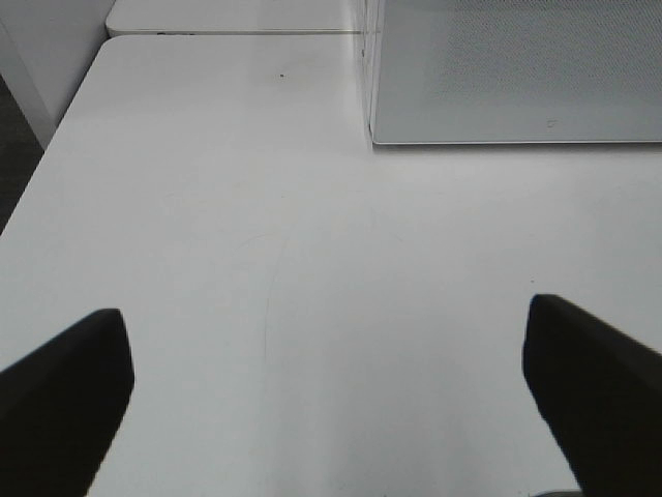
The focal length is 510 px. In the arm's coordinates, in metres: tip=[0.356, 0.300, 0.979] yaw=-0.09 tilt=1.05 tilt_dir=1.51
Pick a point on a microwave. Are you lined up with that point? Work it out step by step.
Microwave: pixel (460, 71)
Going straight down, the gripper lands: below the image
Offset right in the image ~ 0.117 m
Offset up in the image ~ 0.350 m
Image right, in the arm's axes = (cos(yaw), sin(yaw)) = (cos(-0.09), sin(-0.09)) = (0.996, -0.090)
Image up, in the arm's axes = (-sin(yaw), cos(yaw)) = (0.090, 0.996)
Move = offset right * image right + offset up * image up = 0.117 * (0.996, -0.090) + 0.350 * (0.090, 0.996) = (0.148, 0.338) m
Target = tip + move = (0.356, 0.300) + (0.148, 0.338) = (0.504, 0.638) m
Length of the move = sqrt(0.148**2 + 0.338**2) = 0.369 m
Lined up (within 0.02 m)? 0.369 >= 0.02, so no
